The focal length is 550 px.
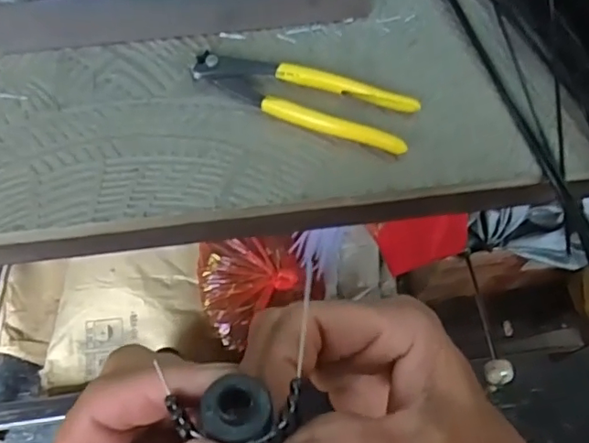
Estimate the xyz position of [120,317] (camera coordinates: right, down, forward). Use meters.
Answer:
(-0.325, 0.178, 1.020)

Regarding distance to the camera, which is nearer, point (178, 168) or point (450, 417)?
point (450, 417)

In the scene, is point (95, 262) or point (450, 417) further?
point (95, 262)

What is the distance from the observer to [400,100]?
395 mm

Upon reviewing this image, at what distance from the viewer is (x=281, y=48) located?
43.0 centimetres

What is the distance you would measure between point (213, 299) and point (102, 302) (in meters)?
0.208

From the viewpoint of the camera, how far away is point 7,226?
0.342 meters

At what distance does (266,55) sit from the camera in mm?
424

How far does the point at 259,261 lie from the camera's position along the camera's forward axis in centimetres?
104.2

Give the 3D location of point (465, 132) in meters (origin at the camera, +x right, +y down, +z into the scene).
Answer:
(0.125, -0.065, 0.400)

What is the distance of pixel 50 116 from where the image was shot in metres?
0.388

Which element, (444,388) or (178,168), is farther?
(178,168)

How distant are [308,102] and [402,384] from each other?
26.3 centimetres

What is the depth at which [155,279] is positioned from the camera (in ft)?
3.431

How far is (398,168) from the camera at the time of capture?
0.380m

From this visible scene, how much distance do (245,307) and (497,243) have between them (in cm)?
47.2

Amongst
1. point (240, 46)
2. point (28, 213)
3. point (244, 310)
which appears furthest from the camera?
point (244, 310)

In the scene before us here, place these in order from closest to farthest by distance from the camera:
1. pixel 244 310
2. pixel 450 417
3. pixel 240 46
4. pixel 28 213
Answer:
1. pixel 450 417
2. pixel 28 213
3. pixel 240 46
4. pixel 244 310

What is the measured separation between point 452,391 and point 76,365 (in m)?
0.940

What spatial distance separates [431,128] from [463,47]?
91 millimetres

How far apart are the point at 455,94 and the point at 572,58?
9.6 centimetres

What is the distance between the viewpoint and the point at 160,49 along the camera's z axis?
0.427 m

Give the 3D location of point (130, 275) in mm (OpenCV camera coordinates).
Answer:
(-312, 103, 1038)
